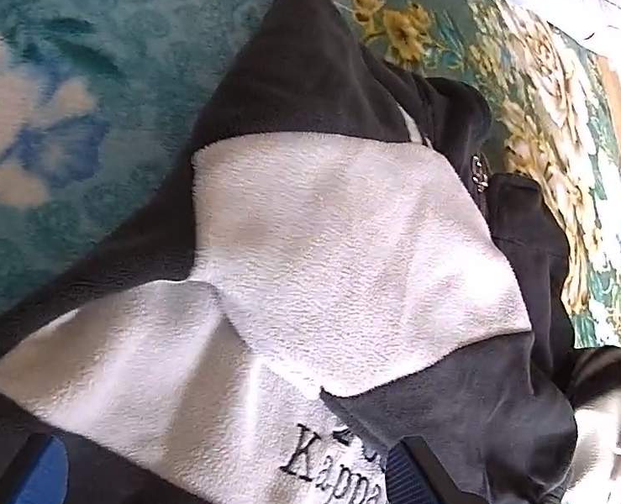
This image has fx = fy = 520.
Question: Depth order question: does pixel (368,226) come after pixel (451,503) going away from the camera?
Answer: yes

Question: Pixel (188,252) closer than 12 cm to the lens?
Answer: no

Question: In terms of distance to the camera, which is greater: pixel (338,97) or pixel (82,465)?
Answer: pixel (338,97)

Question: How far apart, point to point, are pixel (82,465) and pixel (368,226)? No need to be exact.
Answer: 14 cm

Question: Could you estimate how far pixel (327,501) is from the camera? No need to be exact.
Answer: 22 cm

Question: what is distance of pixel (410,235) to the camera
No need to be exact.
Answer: 23 cm

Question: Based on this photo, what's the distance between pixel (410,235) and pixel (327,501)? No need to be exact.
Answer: 13 cm

